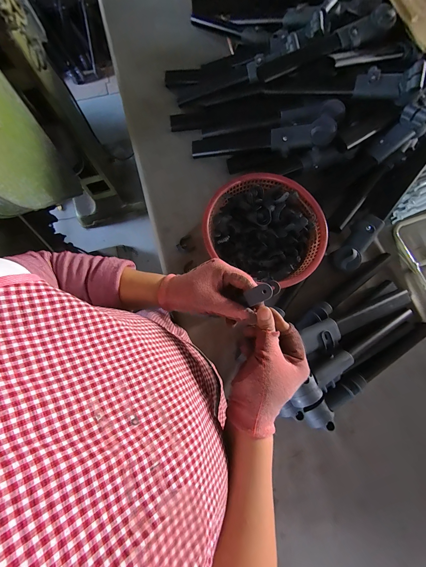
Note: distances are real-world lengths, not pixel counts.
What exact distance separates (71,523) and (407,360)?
73.9cm

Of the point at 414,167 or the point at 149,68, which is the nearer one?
the point at 414,167

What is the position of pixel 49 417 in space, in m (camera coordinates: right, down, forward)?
(-0.108, 0.089, 0.154)

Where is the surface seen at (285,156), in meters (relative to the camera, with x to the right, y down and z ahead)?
(0.202, -0.353, 0.646)

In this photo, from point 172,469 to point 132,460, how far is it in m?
0.034

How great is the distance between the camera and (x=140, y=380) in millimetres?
204

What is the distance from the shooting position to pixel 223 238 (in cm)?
62.6

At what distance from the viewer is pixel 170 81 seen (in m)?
0.775

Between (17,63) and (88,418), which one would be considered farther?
(17,63)

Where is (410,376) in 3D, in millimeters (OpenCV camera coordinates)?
(498, 234, 585)

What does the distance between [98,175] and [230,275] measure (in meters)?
1.235

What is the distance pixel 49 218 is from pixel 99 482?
3.425 ft

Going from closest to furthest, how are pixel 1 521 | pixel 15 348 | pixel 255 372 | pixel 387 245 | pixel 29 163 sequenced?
pixel 1 521 → pixel 15 348 → pixel 255 372 → pixel 29 163 → pixel 387 245

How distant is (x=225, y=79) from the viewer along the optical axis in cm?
73.2

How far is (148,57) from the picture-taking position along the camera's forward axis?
805 millimetres

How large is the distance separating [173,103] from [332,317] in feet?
2.642

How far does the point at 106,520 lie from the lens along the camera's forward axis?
0.464ft

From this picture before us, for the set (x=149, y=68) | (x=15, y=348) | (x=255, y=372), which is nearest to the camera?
(x=15, y=348)

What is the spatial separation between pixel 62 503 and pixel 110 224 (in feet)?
5.160

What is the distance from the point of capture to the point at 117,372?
196mm

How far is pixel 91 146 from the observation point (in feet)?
3.534

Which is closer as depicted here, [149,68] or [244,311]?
[244,311]

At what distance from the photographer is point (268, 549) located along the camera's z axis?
23.0cm
